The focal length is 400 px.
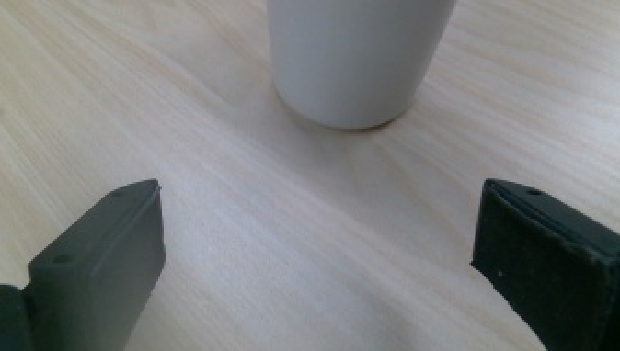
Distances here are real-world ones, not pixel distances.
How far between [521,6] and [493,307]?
7.18 inches

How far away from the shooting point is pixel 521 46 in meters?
0.22

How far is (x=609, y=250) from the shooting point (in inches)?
2.65

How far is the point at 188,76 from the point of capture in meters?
0.20

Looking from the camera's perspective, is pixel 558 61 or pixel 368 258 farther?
pixel 558 61

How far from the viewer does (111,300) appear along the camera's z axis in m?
0.07

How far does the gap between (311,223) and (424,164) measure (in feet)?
0.19

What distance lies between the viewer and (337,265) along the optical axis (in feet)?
0.49

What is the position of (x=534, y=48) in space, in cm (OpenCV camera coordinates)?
(11.9, -6.8, 22.0)

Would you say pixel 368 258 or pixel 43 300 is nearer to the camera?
pixel 43 300

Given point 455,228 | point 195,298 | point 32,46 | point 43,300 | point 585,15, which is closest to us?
point 43,300

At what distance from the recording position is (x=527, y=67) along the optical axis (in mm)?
213

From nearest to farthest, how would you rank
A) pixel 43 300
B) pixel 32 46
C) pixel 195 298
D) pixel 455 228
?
1. pixel 43 300
2. pixel 195 298
3. pixel 455 228
4. pixel 32 46

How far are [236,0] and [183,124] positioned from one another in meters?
0.10

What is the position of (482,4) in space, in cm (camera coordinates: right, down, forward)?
(10.0, -10.0, 23.9)

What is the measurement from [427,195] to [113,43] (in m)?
0.18

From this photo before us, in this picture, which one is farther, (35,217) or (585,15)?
(585,15)

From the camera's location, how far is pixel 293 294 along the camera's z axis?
0.471 ft

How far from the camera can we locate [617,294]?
0.07 m

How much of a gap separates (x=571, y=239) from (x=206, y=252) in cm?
11.6

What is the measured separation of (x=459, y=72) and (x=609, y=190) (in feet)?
0.28

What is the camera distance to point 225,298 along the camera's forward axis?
14.2 cm

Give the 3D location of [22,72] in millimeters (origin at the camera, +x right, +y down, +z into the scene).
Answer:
(-149, -53, 196)
